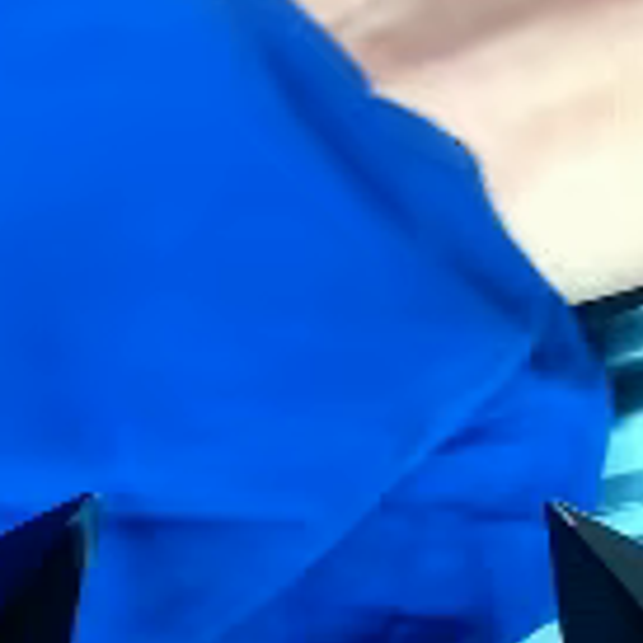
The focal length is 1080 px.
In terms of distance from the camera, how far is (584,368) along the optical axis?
234 mm

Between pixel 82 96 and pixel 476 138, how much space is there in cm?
8.4

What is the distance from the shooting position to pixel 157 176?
238 millimetres

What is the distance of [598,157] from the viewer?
21.7 centimetres

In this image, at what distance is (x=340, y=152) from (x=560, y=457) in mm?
85

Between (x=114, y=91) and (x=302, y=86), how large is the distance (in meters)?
0.04

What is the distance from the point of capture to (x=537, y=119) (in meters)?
0.22

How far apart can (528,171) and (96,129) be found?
0.304 ft

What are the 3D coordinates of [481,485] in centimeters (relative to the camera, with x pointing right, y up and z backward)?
(3.7, -3.9, -25.1)

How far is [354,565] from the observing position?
0.27m

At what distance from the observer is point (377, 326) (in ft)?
0.79

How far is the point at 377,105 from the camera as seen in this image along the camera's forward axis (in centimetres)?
22.3

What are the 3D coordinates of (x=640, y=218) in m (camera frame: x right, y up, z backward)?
(0.064, 0.021, -0.220)

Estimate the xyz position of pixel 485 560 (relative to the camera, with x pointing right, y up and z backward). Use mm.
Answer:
(40, -58, -260)

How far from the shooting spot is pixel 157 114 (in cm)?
23.3

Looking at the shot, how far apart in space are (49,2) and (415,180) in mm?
84

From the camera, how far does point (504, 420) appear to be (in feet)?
0.80

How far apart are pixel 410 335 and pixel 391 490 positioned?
40mm
